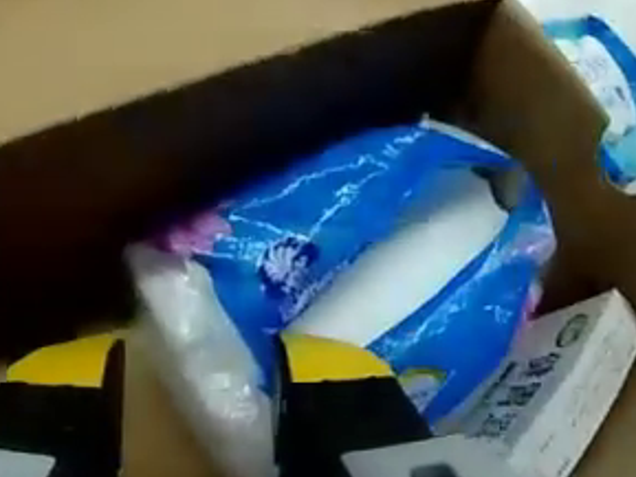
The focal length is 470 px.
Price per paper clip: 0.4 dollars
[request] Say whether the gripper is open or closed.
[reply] It is open.
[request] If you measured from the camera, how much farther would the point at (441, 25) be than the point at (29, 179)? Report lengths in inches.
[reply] 2.2 inches
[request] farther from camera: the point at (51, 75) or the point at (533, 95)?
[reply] the point at (533, 95)
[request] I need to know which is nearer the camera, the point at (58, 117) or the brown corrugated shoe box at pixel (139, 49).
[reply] the point at (58, 117)
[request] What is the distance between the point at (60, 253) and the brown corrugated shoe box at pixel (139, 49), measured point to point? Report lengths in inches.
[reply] 2.3 inches
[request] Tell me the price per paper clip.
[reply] 0.4 dollars
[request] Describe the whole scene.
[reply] A gripper with black and yellow fingers reaches into a brown cardboard box. Inside are a shiny blue and white plastic package with pink details and a small white box with dark printing. Part of another blue and white item is visible outside the box at the upper right.
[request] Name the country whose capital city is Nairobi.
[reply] Kenya
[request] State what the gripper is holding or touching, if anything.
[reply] The gripper doesn't clearly appear to be holding anything, though its fingers are right by a blue and white plastic package.
